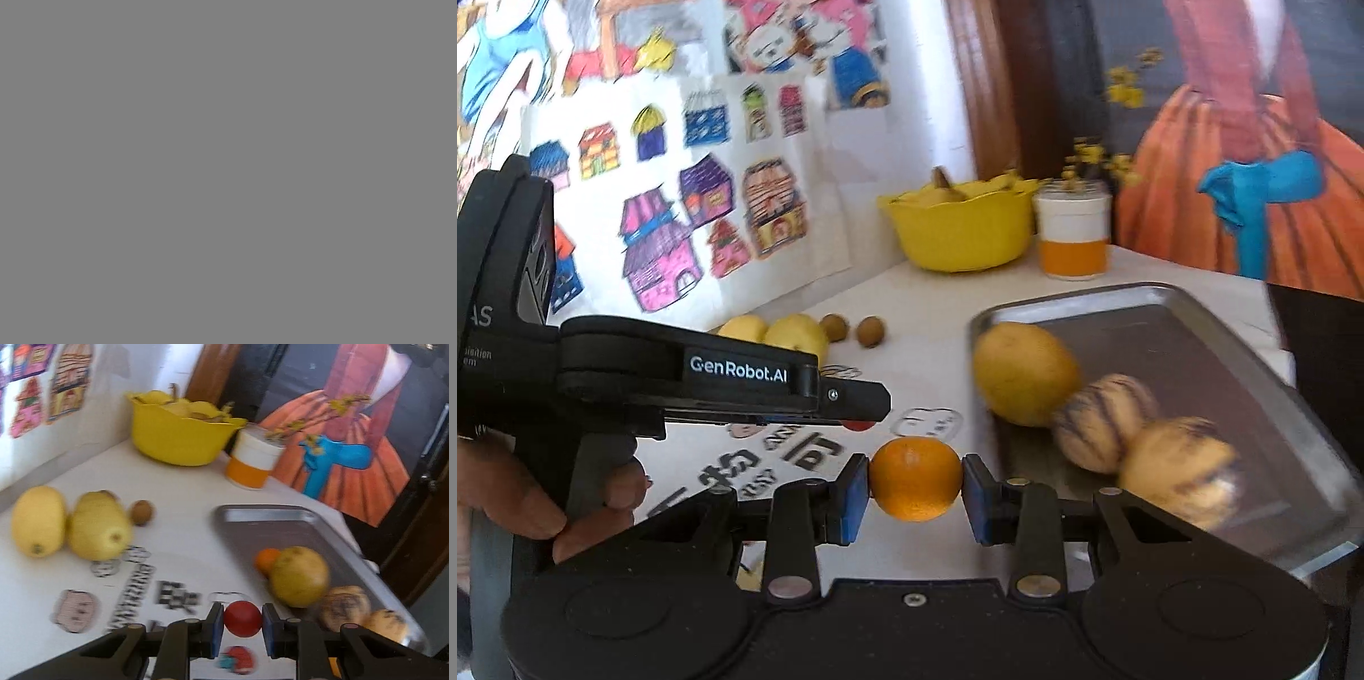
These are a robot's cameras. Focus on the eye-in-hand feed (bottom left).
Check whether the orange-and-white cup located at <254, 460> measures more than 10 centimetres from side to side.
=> No
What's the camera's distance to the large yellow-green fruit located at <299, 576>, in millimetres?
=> 215 millimetres
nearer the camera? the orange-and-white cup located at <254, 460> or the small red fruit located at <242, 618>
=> The small red fruit
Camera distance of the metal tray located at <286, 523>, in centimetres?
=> 38.5 centimetres
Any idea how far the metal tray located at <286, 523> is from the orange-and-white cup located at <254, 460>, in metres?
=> 0.121 metres
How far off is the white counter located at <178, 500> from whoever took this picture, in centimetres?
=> 32.8 centimetres
